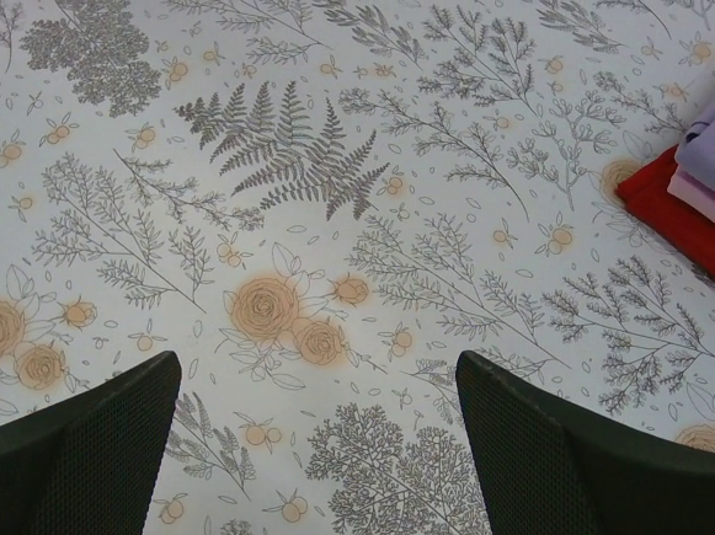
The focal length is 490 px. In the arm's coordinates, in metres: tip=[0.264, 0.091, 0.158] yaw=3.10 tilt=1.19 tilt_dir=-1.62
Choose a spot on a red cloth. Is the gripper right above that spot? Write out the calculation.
Red cloth: pixel (672, 218)
Spot straight below the gripper: (316, 409)
Offset right in the image ≈ 0.228 m
Offset up in the image ≈ 0.117 m
Image right, in the arm's axes = (cos(yaw), sin(yaw)) = (cos(3.10), sin(3.10)) = (-0.999, 0.042)
Image up, in the arm's axes = (-sin(yaw), cos(yaw)) = (-0.042, -0.999)
Move = offset right × image right + offset up × image up = 0.228 × (-0.999, 0.042) + 0.117 × (-0.042, -0.999) = (-0.233, -0.107) m
New position = tip + move = (0.264, 0.091) + (-0.233, -0.107) = (0.031, -0.016) m
Distance to move = √((-0.233)² + (-0.107)²) = 0.256 m
Lined up (within 0.02 m)? 0.256 ≥ 0.02, so no
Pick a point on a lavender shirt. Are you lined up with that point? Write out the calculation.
Lavender shirt: pixel (697, 146)
Spot straight below the gripper: (316, 409)
Offset right in the image ≈ 0.210 m
Offset up in the image ≈ 0.134 m
Image right, in the arm's axes = (cos(yaw), sin(yaw)) = (cos(3.10), sin(3.10)) = (-0.999, 0.042)
Image up, in the arm's axes = (-sin(yaw), cos(yaw)) = (-0.042, -0.999)
Move = offset right × image right + offset up × image up = 0.210 × (-0.999, 0.042) + 0.134 × (-0.042, -0.999) = (-0.215, -0.125) m
New position = tip + move = (0.264, 0.091) + (-0.215, -0.125) = (0.049, -0.034) m
Distance to move = √((-0.215)² + (-0.125)²) = 0.249 m
Lined up (within 0.02 m)? 0.249 ≥ 0.02, so no
